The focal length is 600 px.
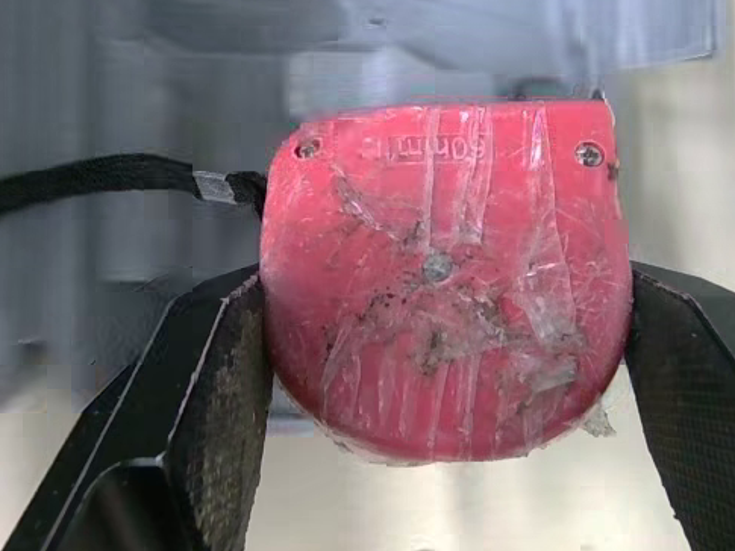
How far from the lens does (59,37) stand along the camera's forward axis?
0.127 metres

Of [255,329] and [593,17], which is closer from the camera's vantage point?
[255,329]

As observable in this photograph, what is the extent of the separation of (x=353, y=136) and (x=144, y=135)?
5.9 cm

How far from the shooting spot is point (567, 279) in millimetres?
86

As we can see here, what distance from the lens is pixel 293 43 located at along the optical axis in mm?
139

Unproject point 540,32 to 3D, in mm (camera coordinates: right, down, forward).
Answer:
(42, -60, 140)

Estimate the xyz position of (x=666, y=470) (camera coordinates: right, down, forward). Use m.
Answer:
(0.042, 0.027, 0.083)

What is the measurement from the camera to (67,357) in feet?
0.434

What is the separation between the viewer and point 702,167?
5.71 inches

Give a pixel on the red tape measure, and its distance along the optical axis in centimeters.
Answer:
[438, 321], 8.5 centimeters

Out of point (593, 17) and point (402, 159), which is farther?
point (593, 17)

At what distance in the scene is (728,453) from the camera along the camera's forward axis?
6.5 centimetres

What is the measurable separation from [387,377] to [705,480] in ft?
0.138

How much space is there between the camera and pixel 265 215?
9.5 cm

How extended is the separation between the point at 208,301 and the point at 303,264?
0.016m

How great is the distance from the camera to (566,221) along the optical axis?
0.289 feet
